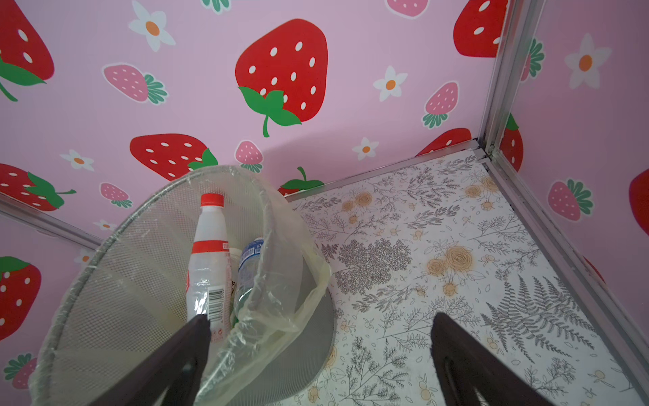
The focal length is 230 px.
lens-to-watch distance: Can't see any watch
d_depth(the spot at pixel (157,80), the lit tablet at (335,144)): Not in view
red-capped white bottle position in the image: (208,252)
